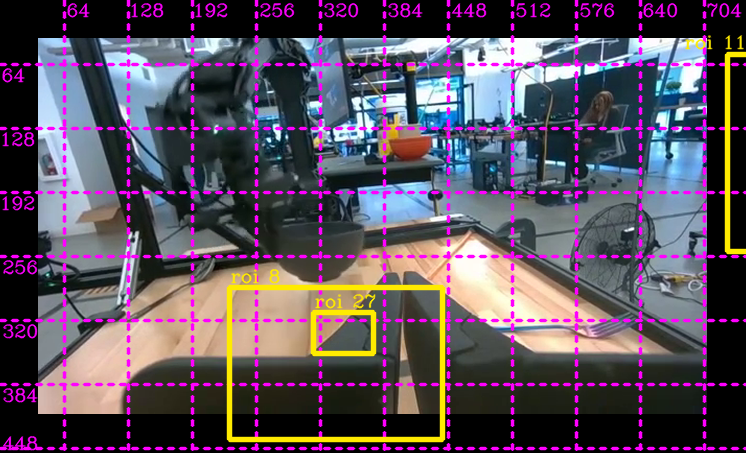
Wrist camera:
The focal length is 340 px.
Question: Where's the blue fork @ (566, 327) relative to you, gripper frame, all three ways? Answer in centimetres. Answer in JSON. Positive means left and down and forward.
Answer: {"left_cm": -23.2, "down_cm": 20.5, "forward_cm": 25.0}

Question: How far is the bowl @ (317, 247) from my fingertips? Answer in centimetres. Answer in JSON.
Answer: {"result_cm": 37.3}

